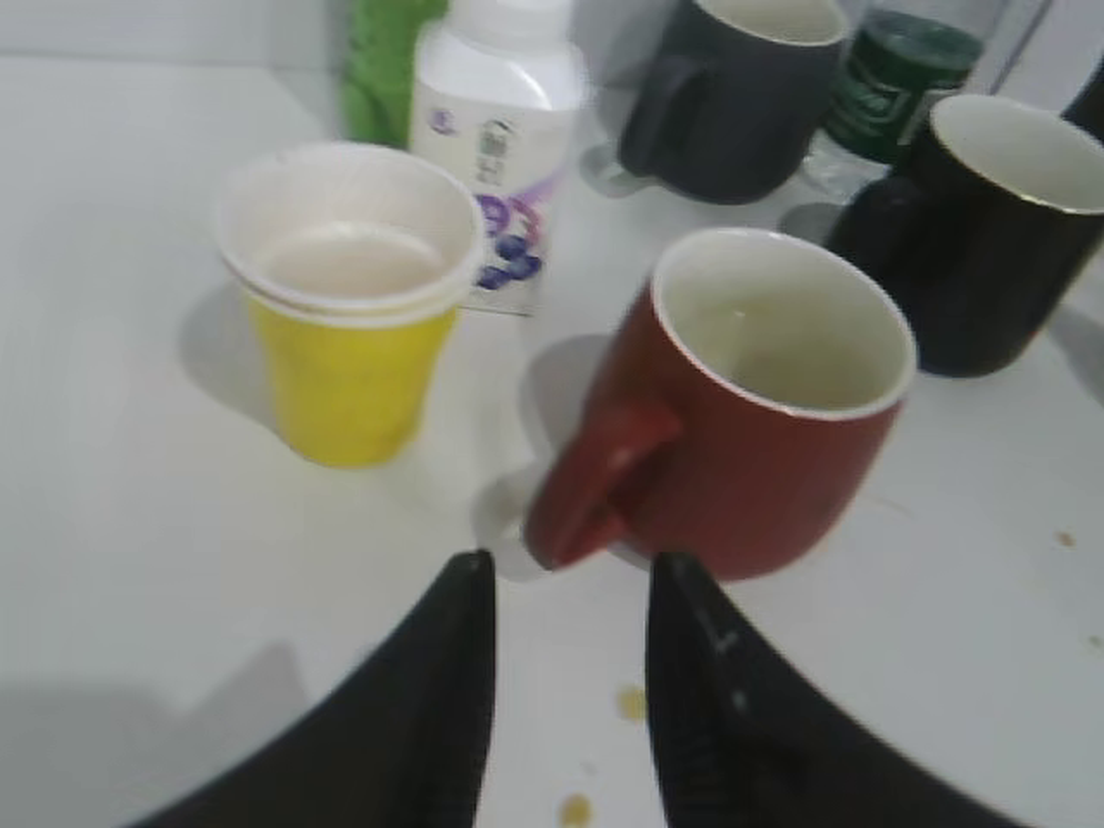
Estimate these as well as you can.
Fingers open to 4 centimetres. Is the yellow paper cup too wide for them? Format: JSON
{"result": true}
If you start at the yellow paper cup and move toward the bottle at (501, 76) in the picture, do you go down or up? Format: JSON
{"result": "up"}
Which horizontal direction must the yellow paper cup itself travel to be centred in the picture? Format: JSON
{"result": "right"}
